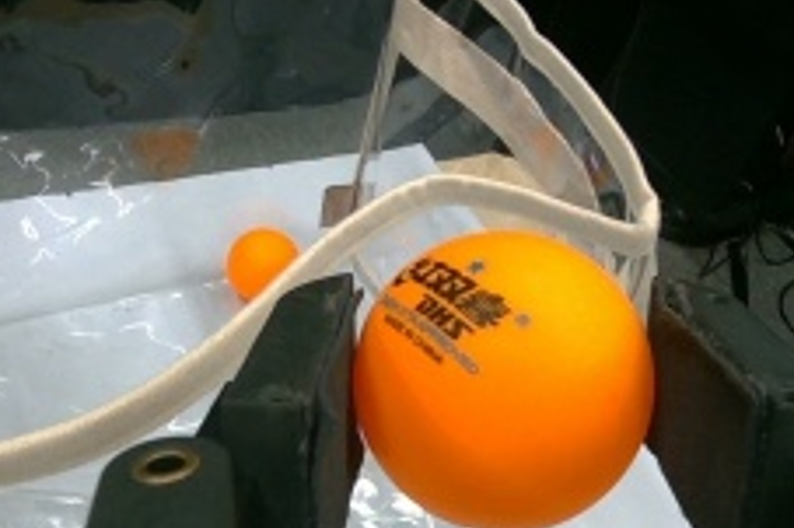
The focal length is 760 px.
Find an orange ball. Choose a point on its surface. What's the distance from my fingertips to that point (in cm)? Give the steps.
Where the fingertips would meet: pixel (499, 337), depth ≈ 11.2 cm
Orange ball: pixel (264, 250), depth ≈ 40.4 cm
Forward = object depth - fingertip depth = 40.4 - 11.2 = 29.2 cm
Right of the fingertips ≈ -10.2 cm
Down from the fingertips ≈ -2.9 cm
Total distance = √(forward² + right² + down²) = √(29.2² + (-10.2)² + (-2.9)²) = 31.1 cm
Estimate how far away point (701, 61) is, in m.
1.39
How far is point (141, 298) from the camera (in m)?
0.40
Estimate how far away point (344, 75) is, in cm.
37.3
